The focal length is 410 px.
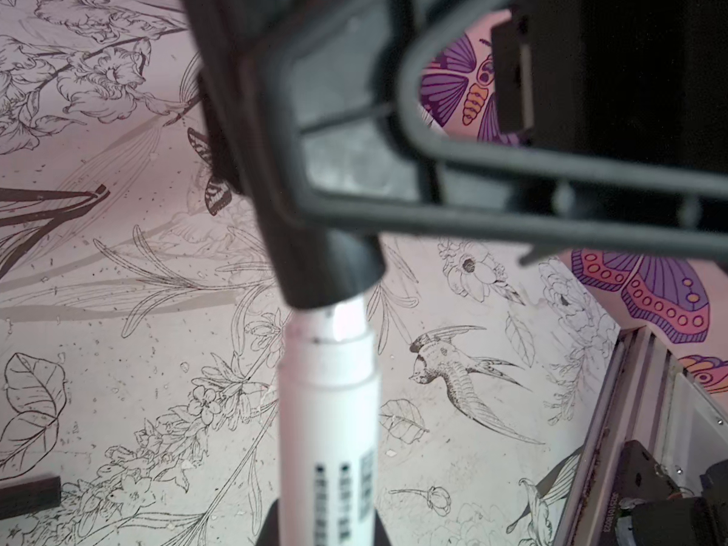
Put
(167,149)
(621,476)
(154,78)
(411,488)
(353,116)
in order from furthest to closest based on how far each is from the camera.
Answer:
(621,476)
(154,78)
(167,149)
(411,488)
(353,116)

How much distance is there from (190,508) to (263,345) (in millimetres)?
110

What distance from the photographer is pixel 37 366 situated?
0.22 m

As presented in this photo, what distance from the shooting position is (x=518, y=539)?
335 mm

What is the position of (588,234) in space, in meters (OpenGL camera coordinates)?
(0.025, 0.004, -0.049)

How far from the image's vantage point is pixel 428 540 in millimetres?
293

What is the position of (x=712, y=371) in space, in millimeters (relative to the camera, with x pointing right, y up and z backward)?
(465, -127, -602)

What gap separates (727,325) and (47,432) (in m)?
0.73

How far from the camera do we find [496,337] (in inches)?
17.53

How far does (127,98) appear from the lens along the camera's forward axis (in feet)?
1.13

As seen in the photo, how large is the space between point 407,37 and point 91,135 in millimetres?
357

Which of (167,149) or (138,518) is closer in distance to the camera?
(138,518)

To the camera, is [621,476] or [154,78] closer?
[154,78]

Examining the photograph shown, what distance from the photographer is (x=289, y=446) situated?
0.06m

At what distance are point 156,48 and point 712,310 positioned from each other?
0.72 m

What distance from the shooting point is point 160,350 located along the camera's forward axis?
0.844 feet

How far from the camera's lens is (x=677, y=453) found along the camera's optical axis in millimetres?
501

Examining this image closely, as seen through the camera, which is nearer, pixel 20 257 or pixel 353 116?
pixel 353 116

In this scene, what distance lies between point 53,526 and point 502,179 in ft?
0.85

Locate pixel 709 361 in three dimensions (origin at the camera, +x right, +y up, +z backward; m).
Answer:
(0.458, -0.113, -0.598)

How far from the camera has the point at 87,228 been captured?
271 millimetres

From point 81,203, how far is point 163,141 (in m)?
0.09

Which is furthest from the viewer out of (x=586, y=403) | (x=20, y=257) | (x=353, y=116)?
(x=586, y=403)
